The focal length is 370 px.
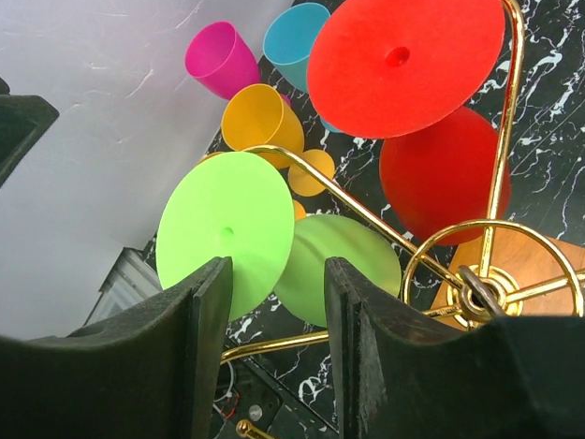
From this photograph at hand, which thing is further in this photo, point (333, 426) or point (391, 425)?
point (333, 426)

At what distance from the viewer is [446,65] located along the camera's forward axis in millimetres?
131

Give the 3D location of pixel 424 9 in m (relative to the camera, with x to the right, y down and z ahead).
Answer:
(0.051, -0.081, 0.141)

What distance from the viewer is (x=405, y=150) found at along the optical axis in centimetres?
20.8

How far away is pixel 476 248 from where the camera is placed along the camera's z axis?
15.73 inches

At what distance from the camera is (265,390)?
486mm

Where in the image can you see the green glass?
(225, 234)

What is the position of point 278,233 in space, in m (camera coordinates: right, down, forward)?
(-0.006, 0.006, 0.146)

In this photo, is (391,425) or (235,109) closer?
(391,425)

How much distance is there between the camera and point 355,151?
52.4cm

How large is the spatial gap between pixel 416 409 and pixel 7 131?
19.4 centimetres

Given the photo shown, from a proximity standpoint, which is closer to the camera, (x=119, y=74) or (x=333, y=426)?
(x=333, y=426)

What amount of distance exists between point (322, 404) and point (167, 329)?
431mm

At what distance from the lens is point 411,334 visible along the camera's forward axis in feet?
0.226

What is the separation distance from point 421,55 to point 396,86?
0.048 ft

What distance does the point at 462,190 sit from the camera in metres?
0.208

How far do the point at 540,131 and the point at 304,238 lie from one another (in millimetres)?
370

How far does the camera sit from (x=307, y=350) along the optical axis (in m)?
0.477
